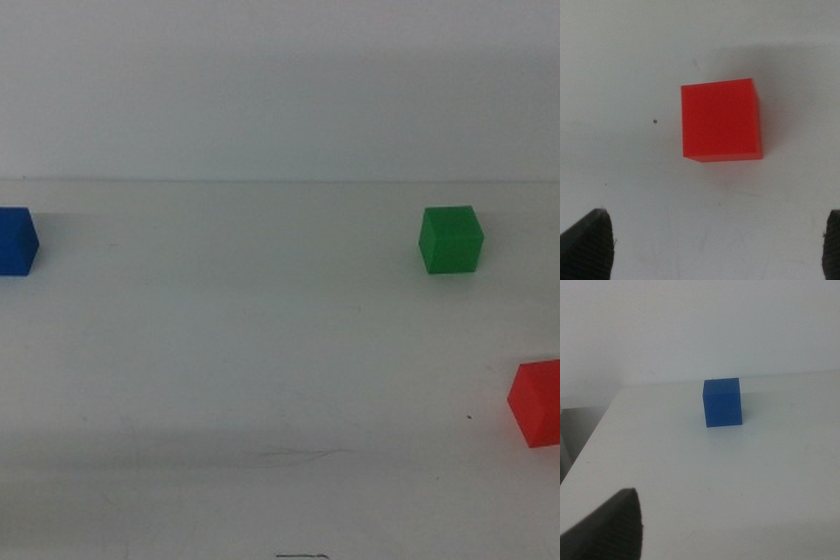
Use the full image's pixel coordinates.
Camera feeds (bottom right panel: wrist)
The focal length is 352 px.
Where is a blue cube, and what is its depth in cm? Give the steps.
Position in the image: (722, 403)
Opposite edges: (704, 403), (740, 401)
Size in pixels = √((740 − 704)² + (403 − 401)²) = 36 px
True size ≈ 4.9 cm
Depth = focal length × true size ÷ size in pixels = 352 × 4.9 ÷ 36 = 47.9 cm
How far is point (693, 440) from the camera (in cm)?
46.7
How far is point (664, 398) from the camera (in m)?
0.593
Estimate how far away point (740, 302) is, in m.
0.575
